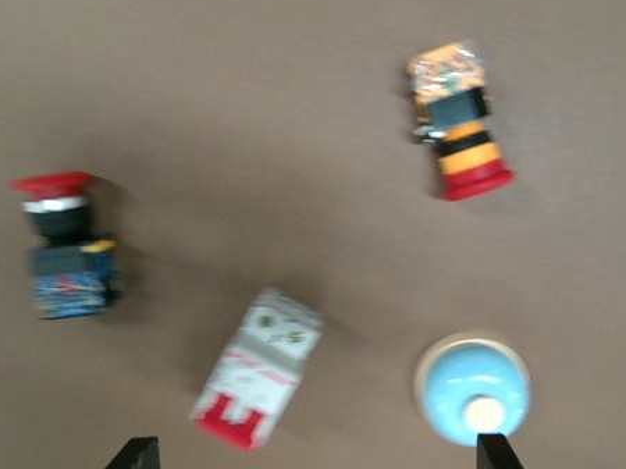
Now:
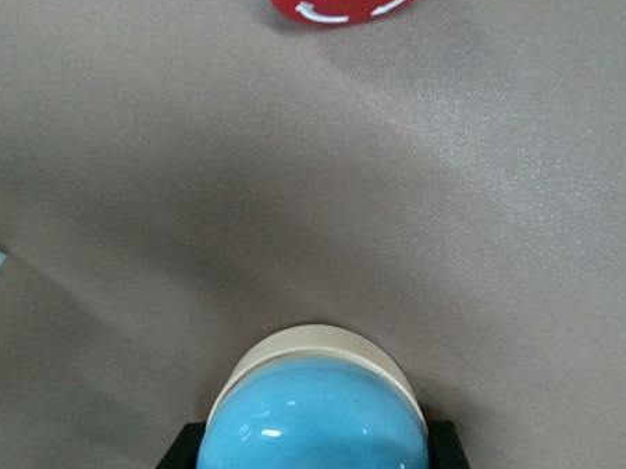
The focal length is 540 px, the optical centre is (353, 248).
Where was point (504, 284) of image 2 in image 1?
[555, 299]
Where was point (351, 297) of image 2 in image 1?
[484, 313]
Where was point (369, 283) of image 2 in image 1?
[492, 306]
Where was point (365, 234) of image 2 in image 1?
[488, 284]
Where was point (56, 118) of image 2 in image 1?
[342, 250]
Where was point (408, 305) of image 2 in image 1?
[511, 314]
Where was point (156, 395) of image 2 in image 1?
[397, 370]
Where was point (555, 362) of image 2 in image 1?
[584, 331]
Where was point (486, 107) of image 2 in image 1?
[539, 220]
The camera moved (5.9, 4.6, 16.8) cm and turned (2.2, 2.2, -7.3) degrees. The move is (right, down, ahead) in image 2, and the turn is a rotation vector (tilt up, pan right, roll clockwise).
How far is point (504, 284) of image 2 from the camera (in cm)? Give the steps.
In image 1: (555, 299)
Lens distortion: small
Corrected for the turn = (555, 299) rotated by (-2.2, -2.2, 7.3) degrees = (523, 343)
Disparity in y = 343 - 284 = 59 px
Pixels from centre = 343 - 248 = 95 px
Depth = (focal length * move down - pixels from centre * move ahead) / disparity = (540 * 4.6 - 95 * 16.8) / 59 = (2484 - 1596) / 59 = 888 / 59 = 15.1 cm
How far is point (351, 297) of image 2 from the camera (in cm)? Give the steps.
In image 1: (484, 313)
Lens distortion: small
Corrected for the turn = (484, 313) rotated by (-2.2, -2.2, 7.3) degrees = (452, 348)
Disparity in x = 452 - 351 = 101 px
Pixels from centre = 452 - 353 = 99 px
Depth = (focal length * move right - pixels from centre * move ahead) / disparity = (540 * 5.9 - 99 * 16.8) / 101 = (3186 - 1663.2) / 101 = 1522.8 / 101 = 15.1 cm
